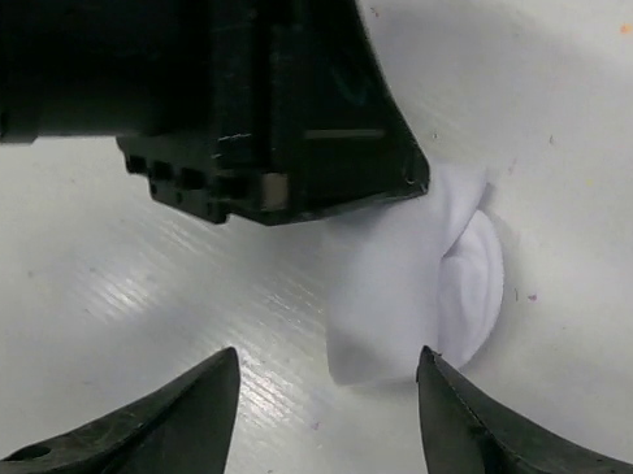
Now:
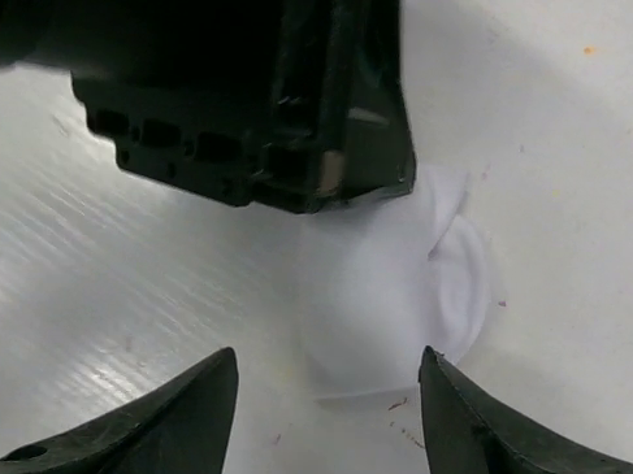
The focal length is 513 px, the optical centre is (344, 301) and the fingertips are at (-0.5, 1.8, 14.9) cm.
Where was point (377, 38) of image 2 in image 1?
[353, 61]
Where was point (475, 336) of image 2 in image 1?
[488, 333]
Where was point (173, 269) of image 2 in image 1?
[227, 276]
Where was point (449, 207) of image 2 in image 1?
[467, 205]
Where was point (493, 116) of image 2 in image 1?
[517, 110]
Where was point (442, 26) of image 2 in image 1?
[461, 28]
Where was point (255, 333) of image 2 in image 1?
[295, 329]
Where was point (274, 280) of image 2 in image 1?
[311, 282]
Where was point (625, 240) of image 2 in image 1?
out of view
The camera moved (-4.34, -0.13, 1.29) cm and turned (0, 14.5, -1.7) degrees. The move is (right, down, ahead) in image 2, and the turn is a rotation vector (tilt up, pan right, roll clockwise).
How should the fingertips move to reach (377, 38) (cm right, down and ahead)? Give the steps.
Same point in image 1: (353, 61)
Lens distortion: small
Corrected for the turn = (353, 61) rotated by (0, -14.5, 1.7) degrees = (228, 53)
Disparity in x = 228 - 377 = -149 px
Pixels from centre = 228 - 344 = -116 px
Depth = (focal length * move right - pixels from centre * move ahead) / disparity = (513 * (-4.34) - (-116) * 1.29) / (-149) = (-2226.42 - (-149.64)) / (-149) = -2076.78 / (-149) = 13.9 cm
Right of the camera = (x - centre x) * depth / focal length = (377 - 344) * 13.9 / 513 = 0.9 cm
Down from the camera = (y - centre y) * depth / focal length = (38 - 301) * 13.9 / 513 = -7.1 cm
From the fingertips = (right, down, depth) - fingertips = (0.9, -7.1, 13.9) - (-0.5, 1.8, 14.9) = (1.4, -8.9, -1.0) cm
Between the fingers? no
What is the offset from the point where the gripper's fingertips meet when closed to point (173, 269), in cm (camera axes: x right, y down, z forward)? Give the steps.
Same point in image 1: (227, 276)
Lens distortion: small
Corrected for the turn = (227, 276) rotated by (0, -14.5, 1.7) degrees = (80, 268)
Disparity in x = 80 - 173 = -93 px
Pixels from centre = 80 - 344 = -264 px
Depth = (focal length * move right - pixels from centre * move ahead) / disparity = (513 * (-4.34) - (-264) * 1.29) / (-93) = (-2226.42 - (-340.56)) / (-93) = -1885.86 / (-93) = 20.3 cm
Right of the camera = (x - centre x) * depth / focal length = (173 - 344) * 20.3 / 513 = -6.8 cm
Down from the camera = (y - centre y) * depth / focal length = (269 - 301) * 20.3 / 513 = -1.3 cm
From the fingertips = (right, down, depth) - fingertips = (-6.8, -1.3, 20.3) - (-0.5, 1.8, 14.9) = (-6.3, -3.1, 5.4) cm
Between the fingers? no
